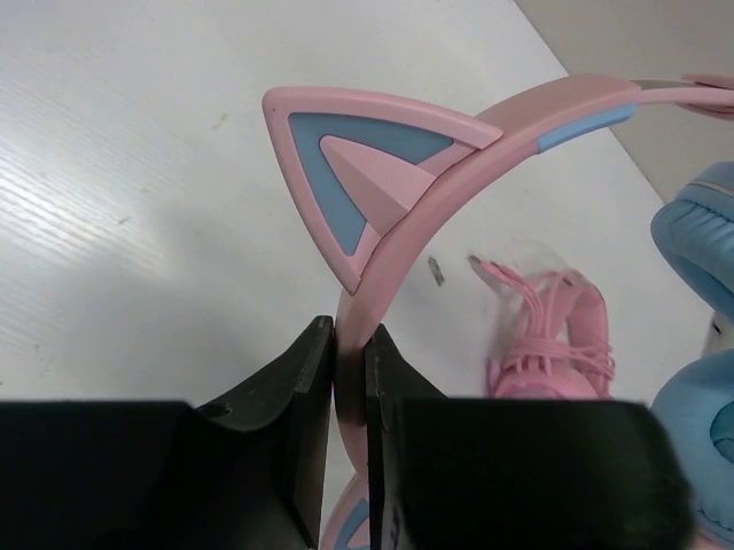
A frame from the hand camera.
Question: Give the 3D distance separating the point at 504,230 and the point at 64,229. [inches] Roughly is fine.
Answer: ~16 in.

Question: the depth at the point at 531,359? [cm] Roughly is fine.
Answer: ~44 cm.

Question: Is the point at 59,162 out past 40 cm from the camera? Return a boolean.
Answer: False

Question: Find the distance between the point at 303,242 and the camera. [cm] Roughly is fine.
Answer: ~38 cm.

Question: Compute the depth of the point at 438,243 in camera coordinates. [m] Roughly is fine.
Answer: ~0.45 m.

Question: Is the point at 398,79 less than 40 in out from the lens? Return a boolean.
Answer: True

